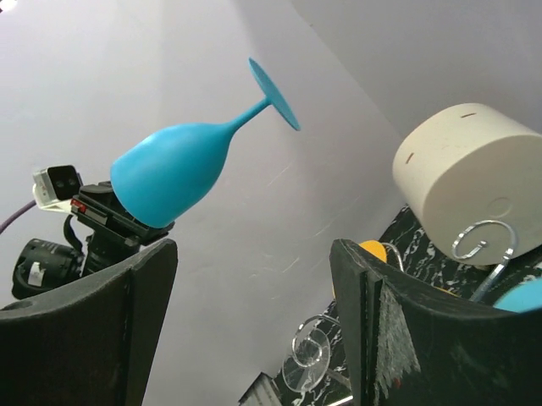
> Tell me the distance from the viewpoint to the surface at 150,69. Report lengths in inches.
Around 27.7 in.
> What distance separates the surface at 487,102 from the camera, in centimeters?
The depth is 66.0 cm.
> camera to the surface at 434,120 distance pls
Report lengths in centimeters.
Depth: 59.9 cm.
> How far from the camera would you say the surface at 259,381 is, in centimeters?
Its depth is about 86.6 cm.
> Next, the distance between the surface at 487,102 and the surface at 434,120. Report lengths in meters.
roughly 0.159 m
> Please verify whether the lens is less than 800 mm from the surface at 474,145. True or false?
True
